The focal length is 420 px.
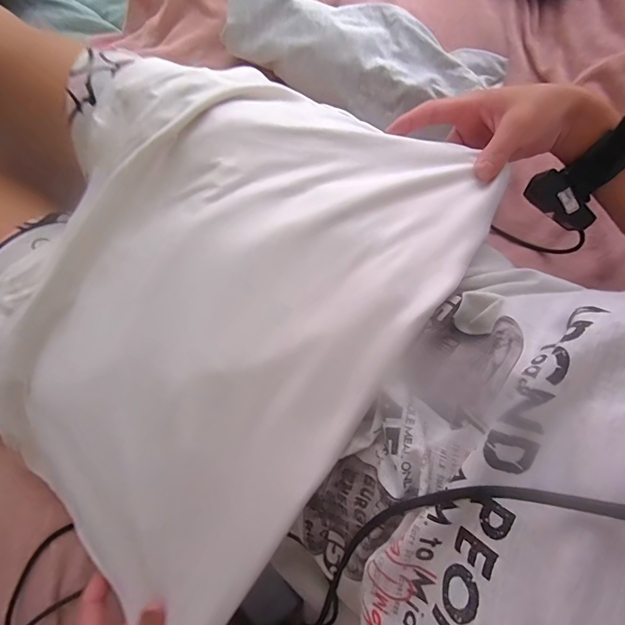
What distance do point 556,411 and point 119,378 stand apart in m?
0.299

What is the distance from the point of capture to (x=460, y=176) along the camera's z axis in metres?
0.352

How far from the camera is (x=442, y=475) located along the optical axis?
248mm

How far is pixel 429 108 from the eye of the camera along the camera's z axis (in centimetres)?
38.3

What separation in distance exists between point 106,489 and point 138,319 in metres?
0.137

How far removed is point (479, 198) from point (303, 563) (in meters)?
0.353

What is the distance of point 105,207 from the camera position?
36.9 cm

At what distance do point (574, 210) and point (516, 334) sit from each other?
220mm

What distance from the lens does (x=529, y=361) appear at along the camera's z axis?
23.5cm

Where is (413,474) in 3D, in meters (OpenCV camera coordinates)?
(0.065, 0.103, 0.257)

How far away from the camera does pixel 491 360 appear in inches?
9.90

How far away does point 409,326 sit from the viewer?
294mm

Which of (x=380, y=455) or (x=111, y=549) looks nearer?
(x=380, y=455)

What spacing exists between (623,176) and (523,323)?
23.0 centimetres

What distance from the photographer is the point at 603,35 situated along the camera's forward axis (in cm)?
50.2

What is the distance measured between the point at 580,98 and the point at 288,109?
0.848 ft

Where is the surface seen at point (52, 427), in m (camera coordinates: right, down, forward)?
(-0.210, 0.095, 0.368)

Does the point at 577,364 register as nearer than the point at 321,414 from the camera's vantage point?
Yes

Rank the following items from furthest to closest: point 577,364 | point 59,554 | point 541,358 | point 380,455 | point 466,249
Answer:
point 59,554 > point 466,249 > point 380,455 > point 541,358 > point 577,364

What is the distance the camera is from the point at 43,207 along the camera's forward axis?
0.468m

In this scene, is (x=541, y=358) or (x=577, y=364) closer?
(x=577, y=364)

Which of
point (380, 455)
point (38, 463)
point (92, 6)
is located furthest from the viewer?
point (92, 6)

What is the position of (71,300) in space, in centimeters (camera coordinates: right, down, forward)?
(-19.5, -0.9, 37.1)
